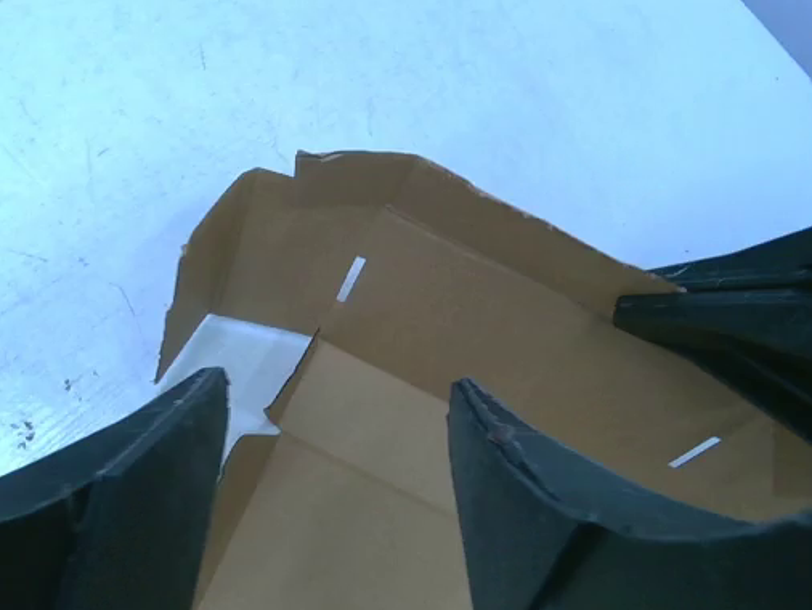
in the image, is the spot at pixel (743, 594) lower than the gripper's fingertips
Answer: yes
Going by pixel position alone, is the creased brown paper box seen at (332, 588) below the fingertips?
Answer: yes
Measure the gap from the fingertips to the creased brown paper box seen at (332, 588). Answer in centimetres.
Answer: 17.2 centimetres
